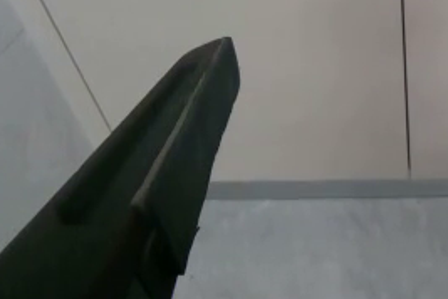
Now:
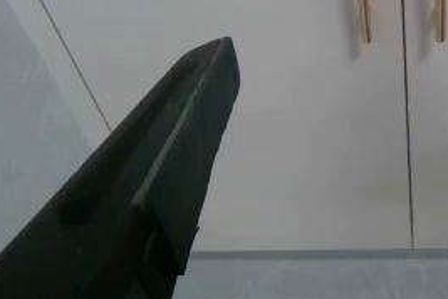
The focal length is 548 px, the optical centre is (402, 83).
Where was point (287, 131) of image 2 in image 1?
[261, 16]
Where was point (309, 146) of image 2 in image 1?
[287, 37]
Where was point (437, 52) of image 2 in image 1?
out of view
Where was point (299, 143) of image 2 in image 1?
[275, 32]
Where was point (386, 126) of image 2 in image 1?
[378, 9]
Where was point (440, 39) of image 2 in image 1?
out of view
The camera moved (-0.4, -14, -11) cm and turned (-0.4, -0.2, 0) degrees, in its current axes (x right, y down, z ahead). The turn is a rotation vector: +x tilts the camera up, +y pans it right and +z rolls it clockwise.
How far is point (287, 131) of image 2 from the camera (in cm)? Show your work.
Match in image 1: (261, 16)
Lens distortion: small
With the camera's turn undone = (261, 16) rotated by (0.4, 0.2, 0) degrees = (263, 12)
Shift in y = 12 - 131 = -119 px
Pixels from centre = 12 - 83 = -71 px
Depth = (focal length * move down - pixels from centre * move ahead) / shift = (548 * (-14) - (-71) * (-11)) / (-119) = (-7672 - 781) / (-119) = -8453 / (-119) = 71.0 cm
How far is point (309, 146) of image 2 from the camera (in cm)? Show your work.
Match in image 1: (287, 37)
Lens distortion: small
With the camera's turn undone = (287, 37) rotated by (0.4, 0.2, 0) degrees = (289, 33)
Shift in y = 33 - 146 = -113 px
Pixels from centre = 33 - 83 = -50 px
Depth = (focal length * move down - pixels from centre * move ahead) / shift = (548 * (-14) - (-50) * (-11)) / (-113) = (-7672 - 550) / (-113) = -8222 / (-113) = 72.8 cm
